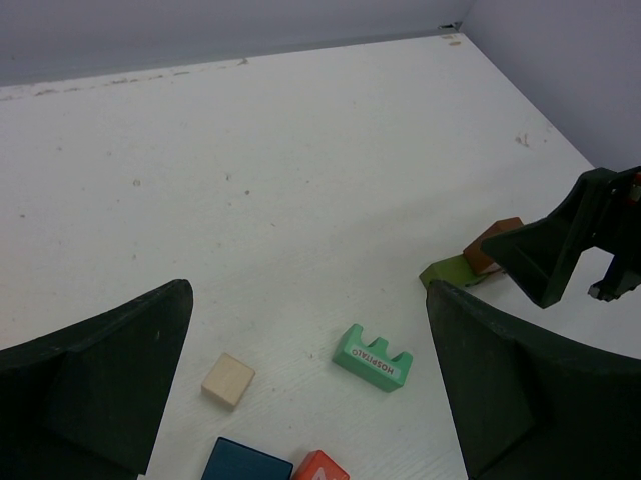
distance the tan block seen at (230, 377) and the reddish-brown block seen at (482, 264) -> 10 inches
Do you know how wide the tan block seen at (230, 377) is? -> 1 inch
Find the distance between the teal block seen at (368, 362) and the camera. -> 13 inches
